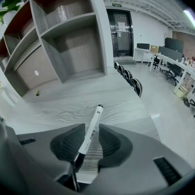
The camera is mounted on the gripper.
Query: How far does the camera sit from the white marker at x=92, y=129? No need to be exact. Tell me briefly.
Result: Approximately 11 centimeters.
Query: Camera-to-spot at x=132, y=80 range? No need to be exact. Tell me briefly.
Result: Somewhere near 75 centimeters.
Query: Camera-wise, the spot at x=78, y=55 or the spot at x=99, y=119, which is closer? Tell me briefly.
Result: Going with the spot at x=99, y=119.
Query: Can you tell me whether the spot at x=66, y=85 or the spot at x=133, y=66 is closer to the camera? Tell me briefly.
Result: That would be the spot at x=66, y=85.
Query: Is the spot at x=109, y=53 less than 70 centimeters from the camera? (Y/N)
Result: Y.
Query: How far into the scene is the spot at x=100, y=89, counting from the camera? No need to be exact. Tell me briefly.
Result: The depth is 21 centimeters.
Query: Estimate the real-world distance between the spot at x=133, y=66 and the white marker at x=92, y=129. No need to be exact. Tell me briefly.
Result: I'd say 310 centimeters.
